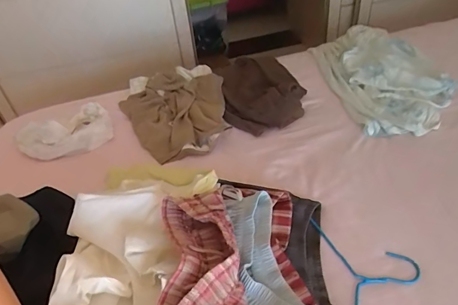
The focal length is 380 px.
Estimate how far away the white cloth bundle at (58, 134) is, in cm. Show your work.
Edge pixels: (20, 150), (111, 119)
True size ≈ 22.3 cm
Size in pixels = sqrt((111 - 20)^2 + (150 - 119)^2) = 96 px
Distance = focal length * true size / size in pixels = 380 * 22.3 / 96 = 88.3 cm
